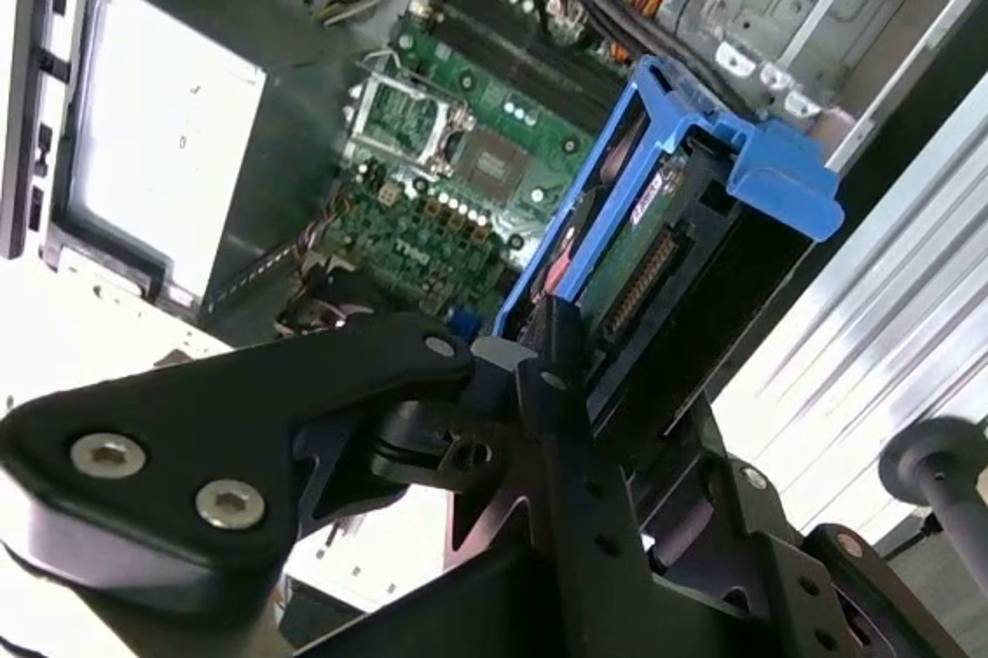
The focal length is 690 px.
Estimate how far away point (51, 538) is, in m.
0.062
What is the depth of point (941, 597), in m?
1.740
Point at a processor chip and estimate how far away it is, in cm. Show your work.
Pixel: (494, 164)
Opposite edges: (462, 149), (520, 181)
Size in pixels = √((520 - 462)² + (181 - 149)²) = 66 px
Real size ≈ 4.3 cm
Distance = focal length × real size / size in pixels = 690 × 4.3 / 66 = 45.0 cm
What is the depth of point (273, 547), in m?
0.067
